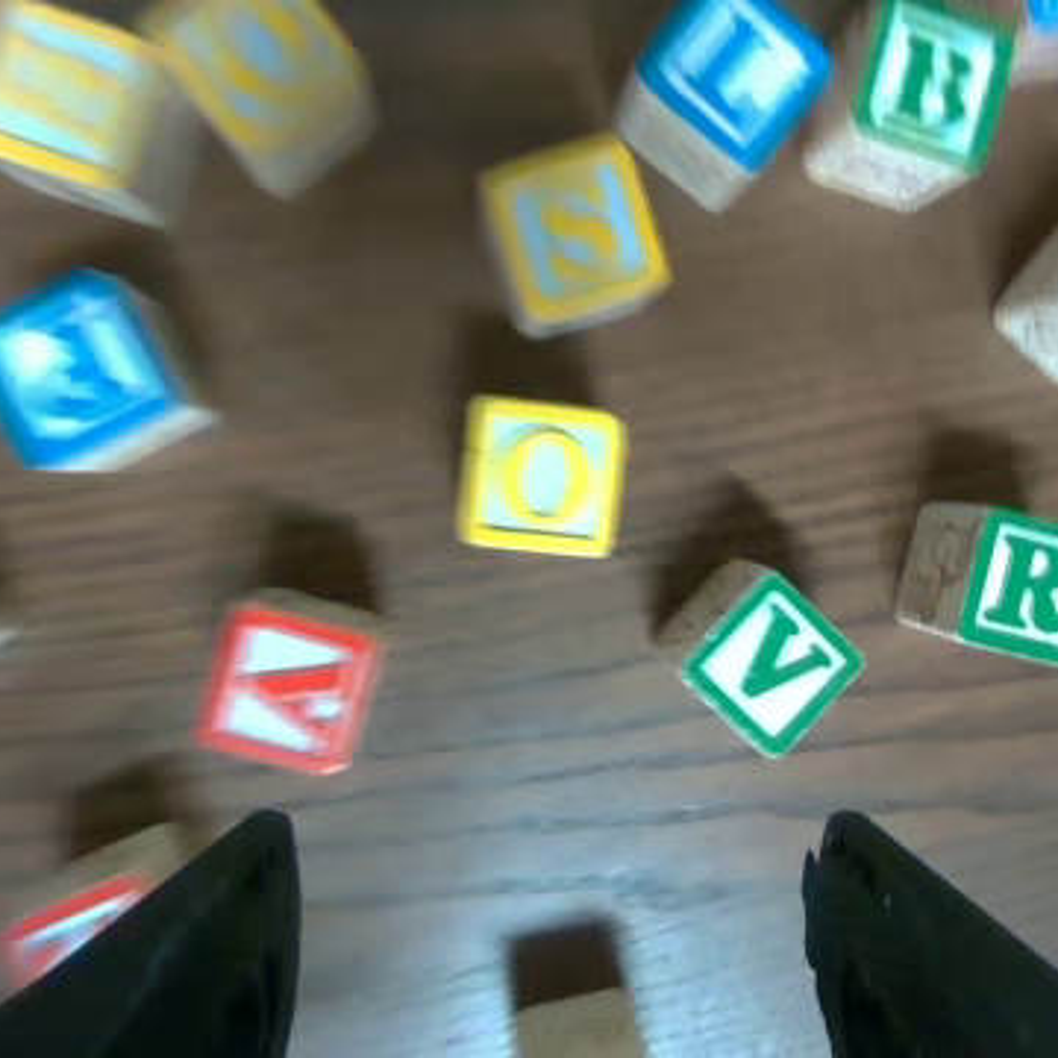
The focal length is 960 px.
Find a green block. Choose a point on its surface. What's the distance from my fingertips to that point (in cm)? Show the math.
Where the fingertips would meet: at (538, 867), depth ≈ 9.5 cm
Green block: at (930, 101), depth ≈ 19.5 cm
Forward = object depth − fingertip depth = 19.5 − 9.5 = 10.0 cm
Right of the fingertips ≈ 8.0 cm
Down from the fingertips ≈ -12.2 cm
Total distance = √(forward² + right² + down²) = √(10.0² + 8.0² + (-12.2)²) = 17.7 cm
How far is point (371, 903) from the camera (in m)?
0.226
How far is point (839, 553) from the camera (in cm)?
23.1
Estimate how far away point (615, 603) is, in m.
0.227
